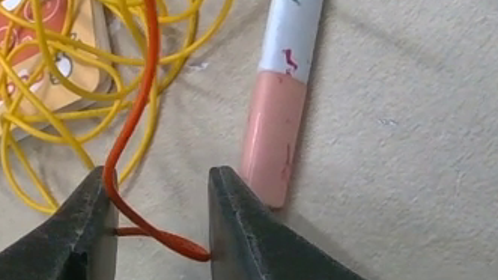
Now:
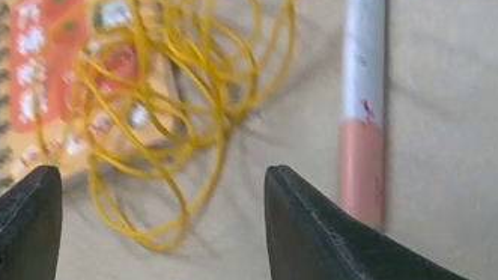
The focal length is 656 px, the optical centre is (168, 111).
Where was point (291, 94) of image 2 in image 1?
[236, 38]
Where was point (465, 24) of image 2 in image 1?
out of view
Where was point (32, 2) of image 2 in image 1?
out of view
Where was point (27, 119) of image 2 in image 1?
out of view
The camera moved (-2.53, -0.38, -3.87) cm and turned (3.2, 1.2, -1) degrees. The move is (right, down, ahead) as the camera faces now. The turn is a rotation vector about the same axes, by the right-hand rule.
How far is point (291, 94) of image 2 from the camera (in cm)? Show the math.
Same point in image 1: (236, 38)
Lens distortion: small
Corrected for the turn = (236, 38) rotated by (-3.2, -1.2, 1) degrees = (223, 76)
Shift in x = 223 - 291 = -68 px
Pixels from centre = 223 - 168 = 55 px
Depth = (focal length * move right - pixels from centre * move ahead) / shift = (656 * (-2.53) - 55 * (-3.87)) / (-68) = (-1659.68 - (-212.85)) / (-68) = -1446.83 / (-68) = 21.3 cm
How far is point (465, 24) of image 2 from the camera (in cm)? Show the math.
Same point in image 1: out of view, so can't triangulate
Estimated depth ~ 19.1 cm
